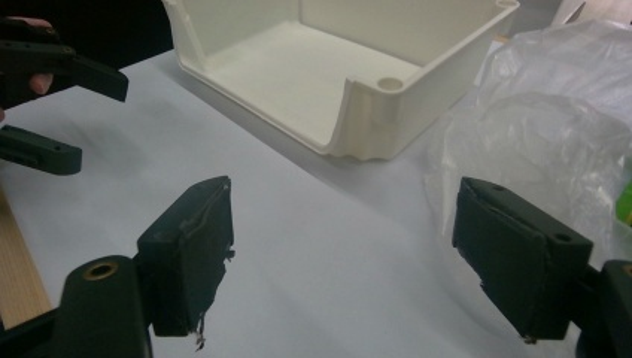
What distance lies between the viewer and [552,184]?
14.6cm

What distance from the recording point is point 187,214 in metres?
0.076

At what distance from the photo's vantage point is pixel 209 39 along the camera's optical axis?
0.387 metres

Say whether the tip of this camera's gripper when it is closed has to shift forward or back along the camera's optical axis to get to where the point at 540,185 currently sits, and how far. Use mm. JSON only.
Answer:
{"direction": "forward", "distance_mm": 40}

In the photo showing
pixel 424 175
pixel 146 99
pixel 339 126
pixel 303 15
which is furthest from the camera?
pixel 303 15

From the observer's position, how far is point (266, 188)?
255 millimetres

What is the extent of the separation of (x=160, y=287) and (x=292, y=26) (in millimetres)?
449

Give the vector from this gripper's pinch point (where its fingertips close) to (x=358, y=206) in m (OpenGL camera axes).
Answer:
(0.023, -0.012, -0.127)

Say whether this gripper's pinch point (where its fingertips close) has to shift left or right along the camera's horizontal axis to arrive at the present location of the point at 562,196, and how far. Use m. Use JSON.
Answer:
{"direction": "right", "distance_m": 0.097}

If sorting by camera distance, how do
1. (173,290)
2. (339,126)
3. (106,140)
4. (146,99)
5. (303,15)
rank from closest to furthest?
1. (173,290)
2. (339,126)
3. (106,140)
4. (146,99)
5. (303,15)

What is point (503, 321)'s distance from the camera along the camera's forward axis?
0.182 meters

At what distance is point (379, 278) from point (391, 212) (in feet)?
0.168

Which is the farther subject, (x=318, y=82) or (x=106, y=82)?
(x=318, y=82)

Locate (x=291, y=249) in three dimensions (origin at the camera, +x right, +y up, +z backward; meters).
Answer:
(-0.016, -0.047, -0.219)

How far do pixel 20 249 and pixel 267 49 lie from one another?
0.315 meters

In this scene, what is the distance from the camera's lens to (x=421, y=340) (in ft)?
0.579

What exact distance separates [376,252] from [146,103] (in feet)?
0.929

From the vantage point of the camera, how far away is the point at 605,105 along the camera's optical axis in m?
0.241

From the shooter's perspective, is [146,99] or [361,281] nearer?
[361,281]

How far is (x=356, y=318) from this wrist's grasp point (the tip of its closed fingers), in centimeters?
10.5

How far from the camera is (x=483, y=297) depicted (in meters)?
0.190

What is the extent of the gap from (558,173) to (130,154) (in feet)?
1.023

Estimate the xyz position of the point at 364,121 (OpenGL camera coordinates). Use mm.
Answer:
(35, 40, -226)

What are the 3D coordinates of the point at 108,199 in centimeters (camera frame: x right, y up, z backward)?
(-16.4, -1.6, -25.5)

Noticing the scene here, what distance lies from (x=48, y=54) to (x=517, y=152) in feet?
1.045

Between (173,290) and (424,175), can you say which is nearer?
(173,290)

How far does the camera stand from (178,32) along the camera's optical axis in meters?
0.336
